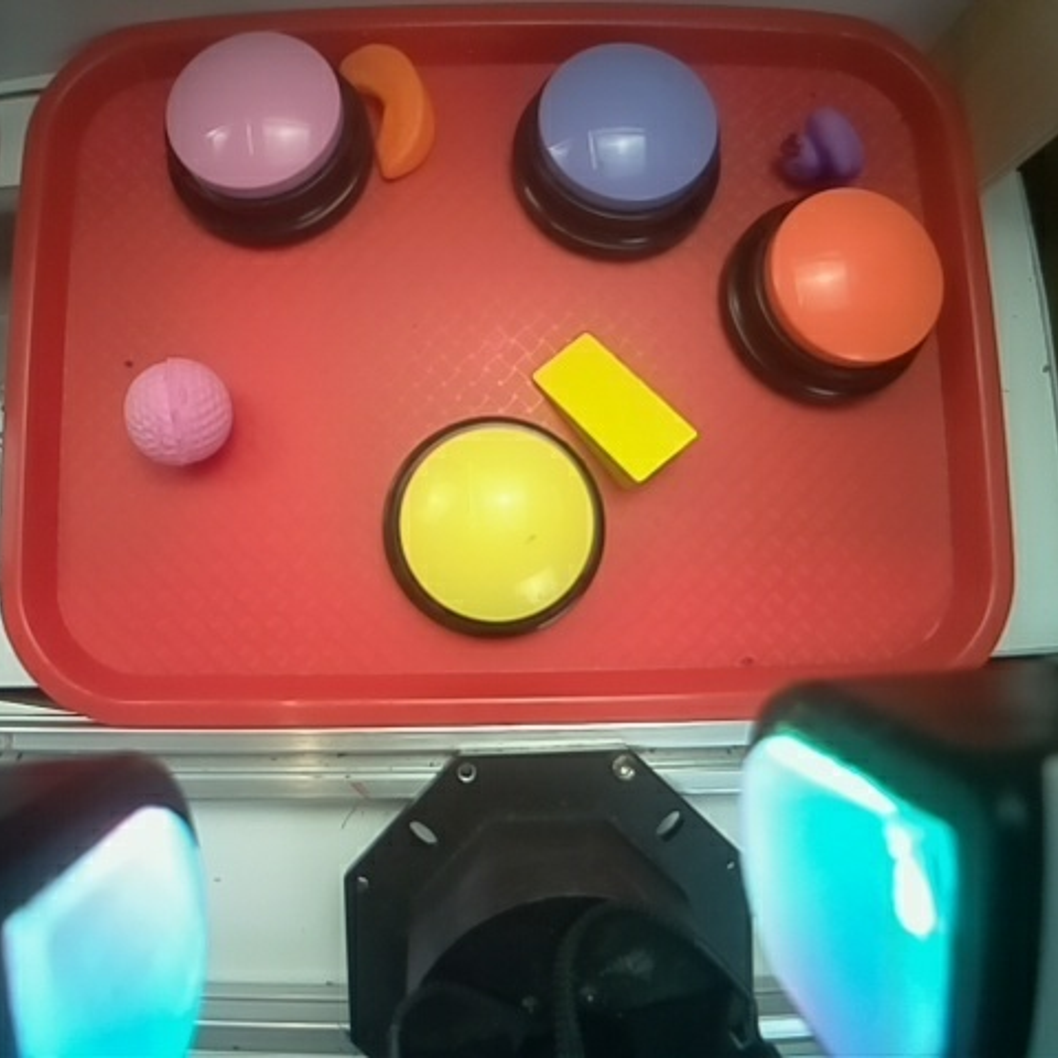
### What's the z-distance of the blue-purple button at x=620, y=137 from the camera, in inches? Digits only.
11.5

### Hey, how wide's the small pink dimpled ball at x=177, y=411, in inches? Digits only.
1.7

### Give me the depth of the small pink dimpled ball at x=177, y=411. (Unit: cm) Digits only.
28.6

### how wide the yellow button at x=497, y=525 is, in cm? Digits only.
8.6

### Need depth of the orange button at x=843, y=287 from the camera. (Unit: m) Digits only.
0.290

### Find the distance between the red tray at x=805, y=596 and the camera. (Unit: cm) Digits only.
31.3

